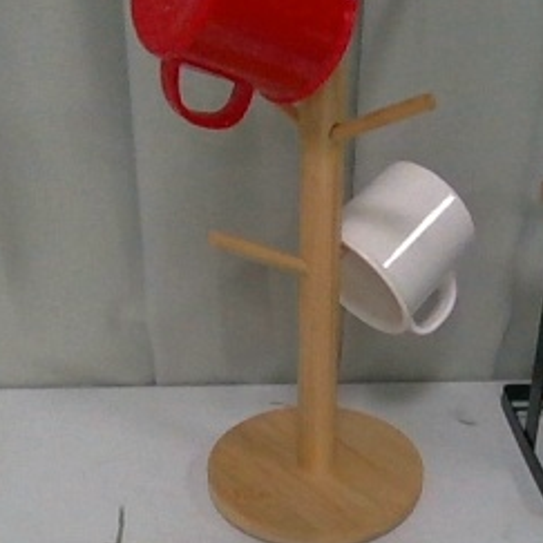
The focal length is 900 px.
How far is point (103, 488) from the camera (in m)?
0.520
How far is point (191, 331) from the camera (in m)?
0.578
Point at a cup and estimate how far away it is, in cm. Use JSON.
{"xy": [407, 231], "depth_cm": 45.8}
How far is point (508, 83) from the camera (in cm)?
48.7
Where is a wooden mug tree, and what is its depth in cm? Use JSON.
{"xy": [307, 477], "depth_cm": 50.8}
